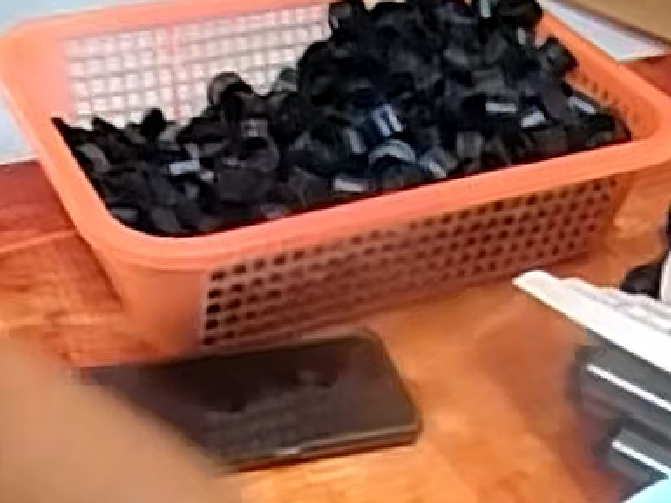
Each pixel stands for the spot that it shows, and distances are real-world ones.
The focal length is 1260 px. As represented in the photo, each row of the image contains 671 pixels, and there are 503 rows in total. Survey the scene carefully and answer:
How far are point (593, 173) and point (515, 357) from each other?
0.342 ft

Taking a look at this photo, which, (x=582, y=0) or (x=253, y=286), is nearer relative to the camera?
(x=253, y=286)

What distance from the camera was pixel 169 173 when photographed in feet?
2.268

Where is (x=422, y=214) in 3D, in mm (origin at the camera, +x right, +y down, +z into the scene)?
(42, -18, 613)

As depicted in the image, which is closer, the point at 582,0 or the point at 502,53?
the point at 502,53

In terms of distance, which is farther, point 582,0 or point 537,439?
point 582,0

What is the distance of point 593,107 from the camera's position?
0.718 meters

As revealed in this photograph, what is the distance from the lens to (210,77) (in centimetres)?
78.5

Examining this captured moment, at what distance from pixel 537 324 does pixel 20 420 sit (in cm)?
39.1

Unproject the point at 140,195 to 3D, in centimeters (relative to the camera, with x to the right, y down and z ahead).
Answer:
(-10.4, -3.0, 67.9)

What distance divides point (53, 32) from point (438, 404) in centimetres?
30.3

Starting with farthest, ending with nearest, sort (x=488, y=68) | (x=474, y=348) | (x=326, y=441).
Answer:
(x=488, y=68), (x=474, y=348), (x=326, y=441)

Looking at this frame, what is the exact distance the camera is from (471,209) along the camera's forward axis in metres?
0.643

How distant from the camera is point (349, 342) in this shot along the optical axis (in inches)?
25.70

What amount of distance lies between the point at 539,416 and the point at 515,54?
0.226 meters

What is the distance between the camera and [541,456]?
23.41 inches

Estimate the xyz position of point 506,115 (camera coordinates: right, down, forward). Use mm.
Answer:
(93, -74, 687)

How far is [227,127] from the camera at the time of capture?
0.740 m

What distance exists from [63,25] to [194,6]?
8.7 cm

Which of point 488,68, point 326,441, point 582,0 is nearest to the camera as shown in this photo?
point 326,441

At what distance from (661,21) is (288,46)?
36.5 cm

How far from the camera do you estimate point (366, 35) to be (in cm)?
77.2

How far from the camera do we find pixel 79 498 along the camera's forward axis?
311 mm
